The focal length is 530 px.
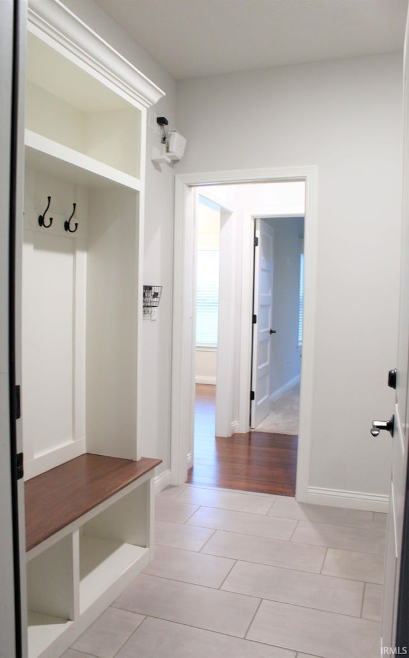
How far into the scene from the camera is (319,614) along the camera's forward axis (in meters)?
2.20

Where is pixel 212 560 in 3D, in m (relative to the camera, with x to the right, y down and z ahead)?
(0.04, 1.15, 2.64)

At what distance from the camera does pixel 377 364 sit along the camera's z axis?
3.29 meters

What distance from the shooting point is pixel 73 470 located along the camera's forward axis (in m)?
2.42

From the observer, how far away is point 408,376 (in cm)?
100

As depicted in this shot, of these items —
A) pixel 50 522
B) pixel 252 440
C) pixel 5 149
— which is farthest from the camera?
pixel 252 440

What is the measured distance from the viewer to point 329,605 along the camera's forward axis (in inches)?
89.0

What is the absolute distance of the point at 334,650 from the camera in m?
1.97

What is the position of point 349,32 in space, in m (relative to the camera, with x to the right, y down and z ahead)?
(0.81, -1.65, 2.94)

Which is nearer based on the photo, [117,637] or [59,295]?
[117,637]

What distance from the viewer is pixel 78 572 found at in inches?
80.3

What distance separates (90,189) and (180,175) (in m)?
1.18

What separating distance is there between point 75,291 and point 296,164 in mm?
1729

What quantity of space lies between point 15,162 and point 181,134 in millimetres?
2852

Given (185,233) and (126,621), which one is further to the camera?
(185,233)

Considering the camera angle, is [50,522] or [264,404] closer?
[50,522]

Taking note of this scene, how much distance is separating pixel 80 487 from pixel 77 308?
846 millimetres

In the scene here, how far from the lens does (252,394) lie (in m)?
5.18

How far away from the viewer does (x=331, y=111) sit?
331 cm

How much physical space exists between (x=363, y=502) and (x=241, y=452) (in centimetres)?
135

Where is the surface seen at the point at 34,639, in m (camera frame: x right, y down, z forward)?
(-0.60, 1.10, 1.87)

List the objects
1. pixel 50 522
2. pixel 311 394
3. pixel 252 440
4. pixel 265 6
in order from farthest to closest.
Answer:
pixel 252 440, pixel 311 394, pixel 265 6, pixel 50 522

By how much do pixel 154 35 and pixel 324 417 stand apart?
251cm
